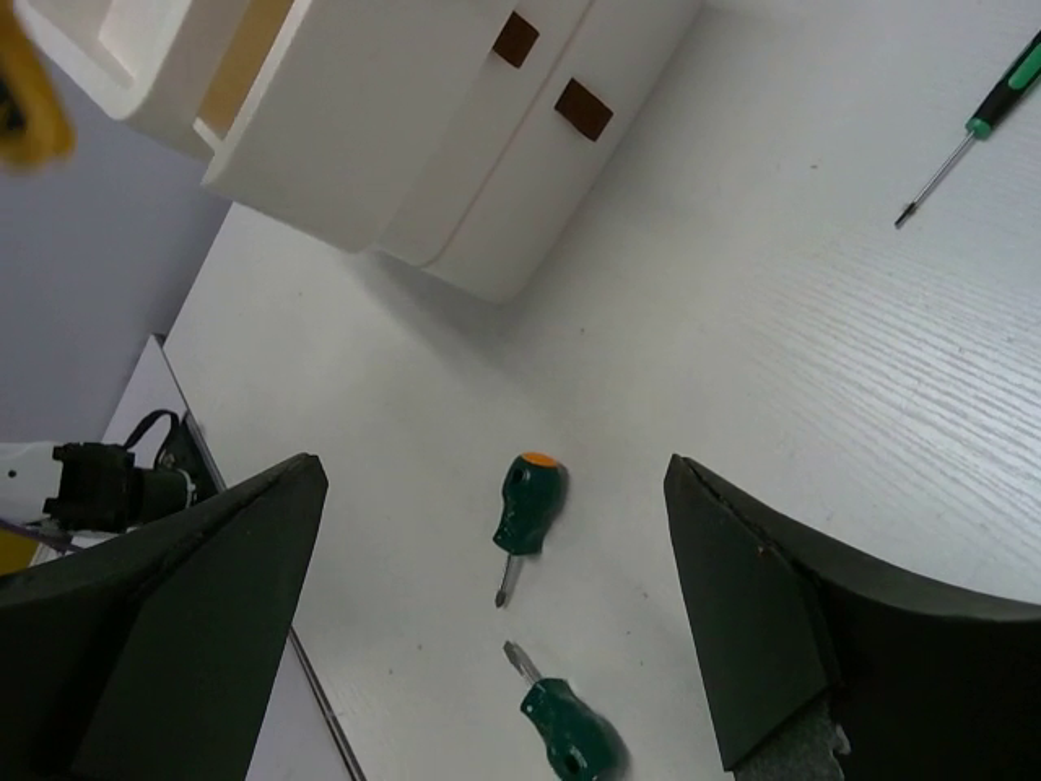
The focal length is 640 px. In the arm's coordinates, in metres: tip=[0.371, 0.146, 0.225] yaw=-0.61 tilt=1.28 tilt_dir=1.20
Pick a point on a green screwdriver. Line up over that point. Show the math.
Green screwdriver: at (1002, 96)
Spot straight below the gripper: (775, 540)
Offset right in the image ≈ 0.124 m
Offset up in the image ≈ 0.184 m
Image right, in the arm's axes = (cos(yaw), sin(yaw)) = (cos(-0.61), sin(-0.61)) = (0.820, -0.573)
Image up, in the arm's axes = (-sin(yaw), cos(yaw)) = (0.573, 0.820)
Move = offset right * image right + offset up * image up = 0.124 * (0.820, -0.573) + 0.184 * (0.573, 0.820) = (0.207, 0.080) m
Target = tip + move = (0.371, 0.146) + (0.207, 0.080) = (0.578, 0.226) m
Distance to move = sqrt(0.207^2 + 0.080^2) = 0.222 m
Lined up to begin with (within 0.02 m)? 0.222 >= 0.02, so no
